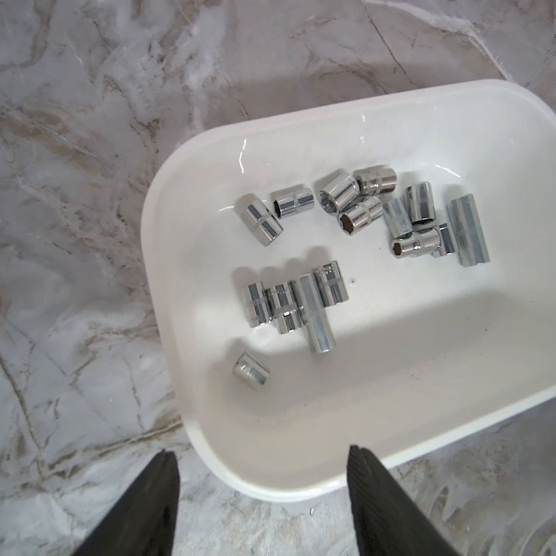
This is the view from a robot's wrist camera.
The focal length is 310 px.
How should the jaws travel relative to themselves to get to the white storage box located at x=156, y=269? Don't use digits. Five centimetres left, three centimetres up and six centimetres forward
